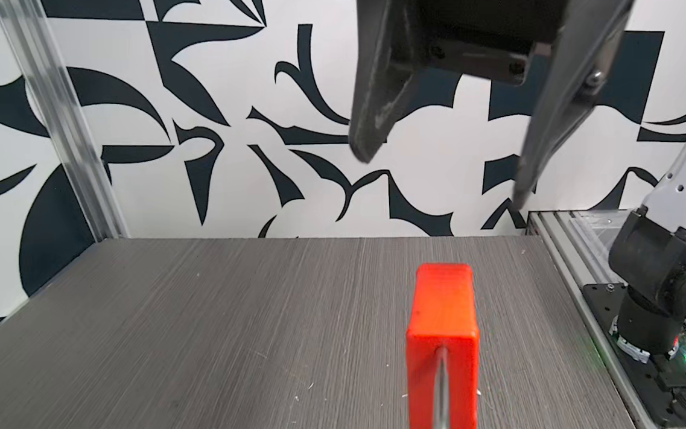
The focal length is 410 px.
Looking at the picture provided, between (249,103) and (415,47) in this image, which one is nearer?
(415,47)

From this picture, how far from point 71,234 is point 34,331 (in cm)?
20.3

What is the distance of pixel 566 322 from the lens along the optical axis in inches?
17.86

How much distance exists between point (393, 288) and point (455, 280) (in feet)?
1.403

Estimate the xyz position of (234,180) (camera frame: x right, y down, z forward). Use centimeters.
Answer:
(-17.0, -5.3, 74.1)

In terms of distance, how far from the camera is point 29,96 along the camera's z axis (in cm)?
68.4

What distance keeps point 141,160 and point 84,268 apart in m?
0.176

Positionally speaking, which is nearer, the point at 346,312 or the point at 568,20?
the point at 568,20

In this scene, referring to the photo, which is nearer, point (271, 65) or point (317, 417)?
point (317, 417)

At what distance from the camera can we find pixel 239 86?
0.669 m

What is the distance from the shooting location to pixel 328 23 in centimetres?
60.9

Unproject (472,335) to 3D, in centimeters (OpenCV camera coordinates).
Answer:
(3.6, 3.1, 10.6)

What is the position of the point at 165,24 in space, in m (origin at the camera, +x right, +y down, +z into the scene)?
(-0.235, -0.246, 0.646)

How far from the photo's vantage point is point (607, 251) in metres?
0.557

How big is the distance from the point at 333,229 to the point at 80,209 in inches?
15.52

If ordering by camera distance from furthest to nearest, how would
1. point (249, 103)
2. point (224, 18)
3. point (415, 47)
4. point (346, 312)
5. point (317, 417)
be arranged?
point (249, 103) > point (224, 18) > point (346, 312) > point (317, 417) > point (415, 47)

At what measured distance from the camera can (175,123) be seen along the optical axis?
2.334 ft

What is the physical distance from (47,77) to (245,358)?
0.479 metres

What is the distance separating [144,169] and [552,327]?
67.3cm

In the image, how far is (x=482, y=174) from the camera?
0.671m

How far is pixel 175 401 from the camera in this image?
44.5cm

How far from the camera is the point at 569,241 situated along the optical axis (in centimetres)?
59.9

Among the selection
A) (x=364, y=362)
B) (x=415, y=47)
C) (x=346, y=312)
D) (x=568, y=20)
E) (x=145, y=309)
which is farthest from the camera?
(x=145, y=309)
